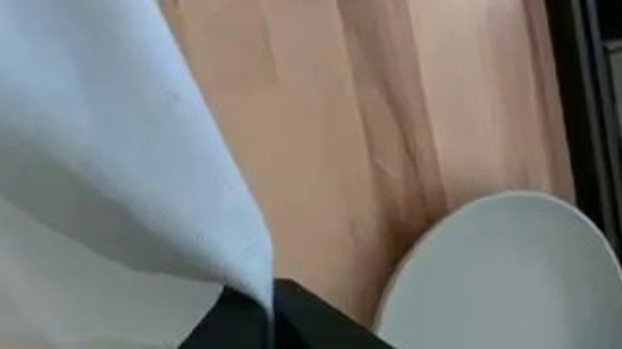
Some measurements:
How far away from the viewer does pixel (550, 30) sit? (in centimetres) About 45.0 centimetres
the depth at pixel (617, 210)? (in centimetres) About 45.9 centimetres
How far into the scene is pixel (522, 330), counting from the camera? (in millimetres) About 439 millimetres
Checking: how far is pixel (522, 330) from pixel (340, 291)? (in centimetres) About 13.8 centimetres
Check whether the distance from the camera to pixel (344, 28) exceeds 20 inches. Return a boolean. False
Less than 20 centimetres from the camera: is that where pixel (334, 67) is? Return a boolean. False
